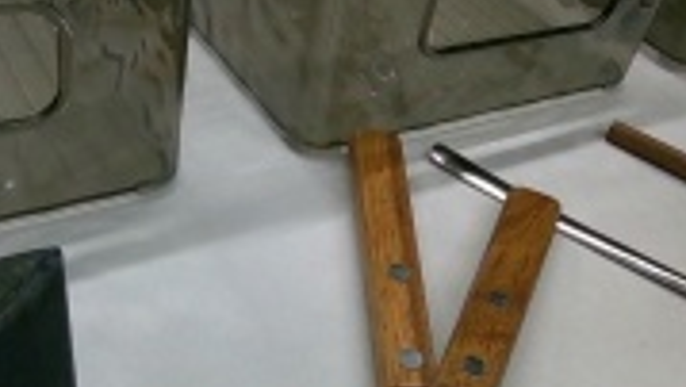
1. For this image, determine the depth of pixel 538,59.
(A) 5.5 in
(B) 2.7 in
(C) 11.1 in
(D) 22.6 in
C
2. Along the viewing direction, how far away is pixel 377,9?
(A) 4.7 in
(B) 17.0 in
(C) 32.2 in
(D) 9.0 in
D
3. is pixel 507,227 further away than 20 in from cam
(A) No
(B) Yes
A
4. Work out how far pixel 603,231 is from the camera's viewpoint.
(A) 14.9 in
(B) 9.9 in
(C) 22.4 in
B
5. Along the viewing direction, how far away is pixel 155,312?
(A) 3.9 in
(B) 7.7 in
B
